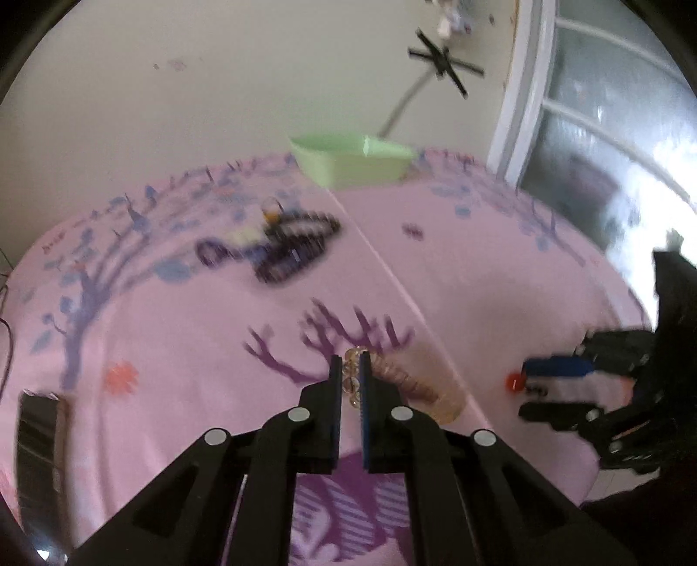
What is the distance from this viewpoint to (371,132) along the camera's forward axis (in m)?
0.470

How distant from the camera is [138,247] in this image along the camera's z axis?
0.228 m

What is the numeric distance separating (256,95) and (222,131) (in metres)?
0.084

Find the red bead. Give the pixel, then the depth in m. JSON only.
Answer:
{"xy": [514, 382], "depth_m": 0.152}

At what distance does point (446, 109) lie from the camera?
1.573 feet

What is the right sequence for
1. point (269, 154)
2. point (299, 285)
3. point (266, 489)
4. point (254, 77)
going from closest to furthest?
point (266, 489)
point (299, 285)
point (254, 77)
point (269, 154)

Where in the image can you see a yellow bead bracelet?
[435, 399]

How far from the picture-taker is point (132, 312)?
167mm

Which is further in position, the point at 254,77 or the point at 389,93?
the point at 389,93

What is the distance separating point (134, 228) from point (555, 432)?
1.582 feet

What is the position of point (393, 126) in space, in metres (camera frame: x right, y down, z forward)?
(0.092, -0.358, 0.475)

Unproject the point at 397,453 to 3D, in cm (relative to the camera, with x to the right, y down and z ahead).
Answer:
(1.4, 4.4, 6.6)

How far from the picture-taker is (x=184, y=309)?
17.7 cm

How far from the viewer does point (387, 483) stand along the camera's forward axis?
11.4 centimetres

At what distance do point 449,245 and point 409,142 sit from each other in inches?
14.97

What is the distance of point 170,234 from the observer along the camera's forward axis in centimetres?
24.8

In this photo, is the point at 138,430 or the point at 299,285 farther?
the point at 299,285

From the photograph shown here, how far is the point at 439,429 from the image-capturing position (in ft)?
0.226

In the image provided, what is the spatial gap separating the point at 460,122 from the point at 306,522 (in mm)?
746
